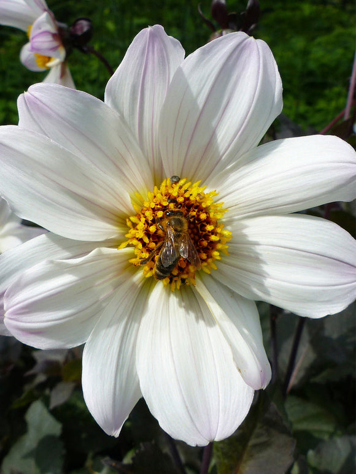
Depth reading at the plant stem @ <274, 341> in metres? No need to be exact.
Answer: Somewhere near 0.18 metres.
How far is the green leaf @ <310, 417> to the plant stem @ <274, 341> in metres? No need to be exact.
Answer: 0.04 metres
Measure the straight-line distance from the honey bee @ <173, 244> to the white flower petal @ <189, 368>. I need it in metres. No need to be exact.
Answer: Around 0.02 metres, point to point.
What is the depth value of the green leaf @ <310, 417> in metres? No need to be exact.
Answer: 0.20 metres, roughly.
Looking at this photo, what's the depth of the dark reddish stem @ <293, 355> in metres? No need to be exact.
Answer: Depth: 0.18 metres.
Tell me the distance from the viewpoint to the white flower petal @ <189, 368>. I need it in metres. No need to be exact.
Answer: Approximately 0.14 metres.
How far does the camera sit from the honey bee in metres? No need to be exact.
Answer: It's roughly 0.14 metres from the lens.
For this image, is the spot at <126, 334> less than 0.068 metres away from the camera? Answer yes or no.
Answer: No.
